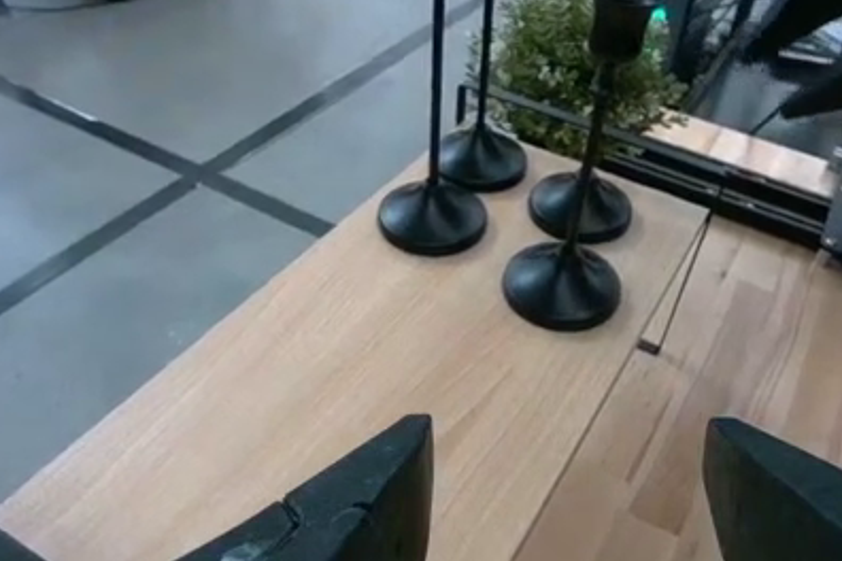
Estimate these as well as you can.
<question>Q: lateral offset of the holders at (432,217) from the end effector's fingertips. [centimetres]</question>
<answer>Left: 6.0 centimetres</answer>
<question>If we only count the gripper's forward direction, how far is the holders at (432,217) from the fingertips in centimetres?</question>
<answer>33.3 centimetres</answer>
